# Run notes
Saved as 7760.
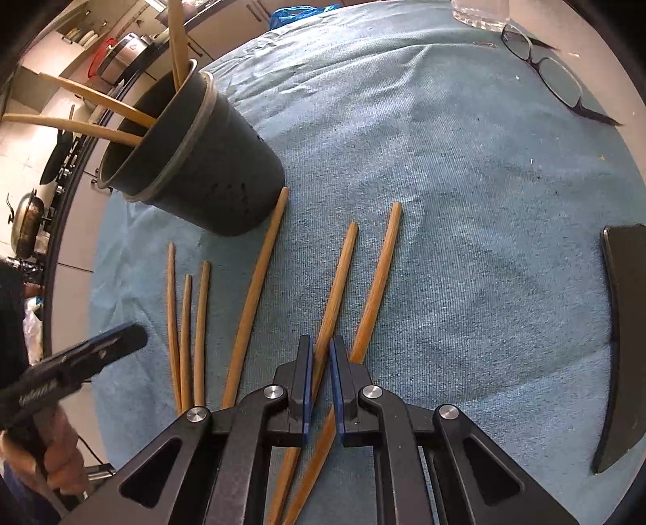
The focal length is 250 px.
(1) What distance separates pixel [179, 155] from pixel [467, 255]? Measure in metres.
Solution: 0.14 m
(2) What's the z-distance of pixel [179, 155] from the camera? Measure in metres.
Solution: 0.08 m
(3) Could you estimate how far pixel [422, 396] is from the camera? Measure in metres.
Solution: 0.10 m
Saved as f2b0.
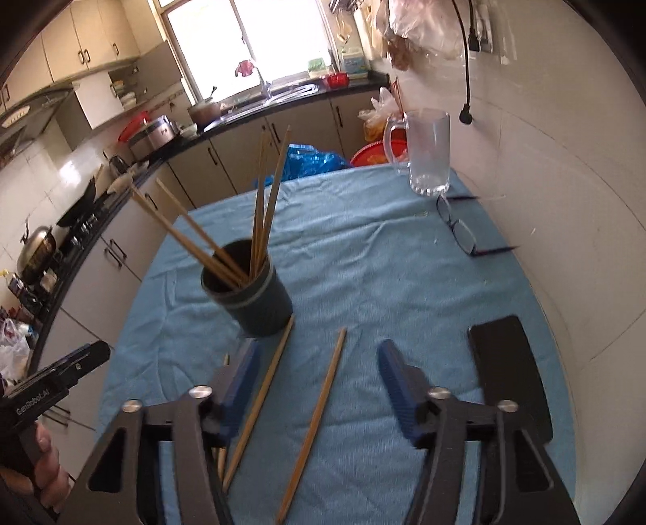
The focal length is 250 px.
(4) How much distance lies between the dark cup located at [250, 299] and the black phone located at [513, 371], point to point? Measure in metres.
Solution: 0.29 m
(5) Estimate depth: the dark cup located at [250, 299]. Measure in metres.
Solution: 0.24 m
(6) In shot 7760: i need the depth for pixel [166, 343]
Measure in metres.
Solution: 0.17 m
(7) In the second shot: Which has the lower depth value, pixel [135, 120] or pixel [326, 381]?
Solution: Pixel [326, 381]
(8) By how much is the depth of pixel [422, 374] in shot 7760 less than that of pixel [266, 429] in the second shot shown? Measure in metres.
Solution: 0.13 m
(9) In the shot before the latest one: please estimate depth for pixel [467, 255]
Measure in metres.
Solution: 0.10 m
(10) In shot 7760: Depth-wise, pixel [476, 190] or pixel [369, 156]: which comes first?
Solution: Pixel [476, 190]
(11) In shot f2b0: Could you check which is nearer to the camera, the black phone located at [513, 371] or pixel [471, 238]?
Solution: The black phone located at [513, 371]
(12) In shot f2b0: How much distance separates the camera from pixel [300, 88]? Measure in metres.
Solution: 1.26 m
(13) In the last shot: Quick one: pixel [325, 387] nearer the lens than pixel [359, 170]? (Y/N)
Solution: Y
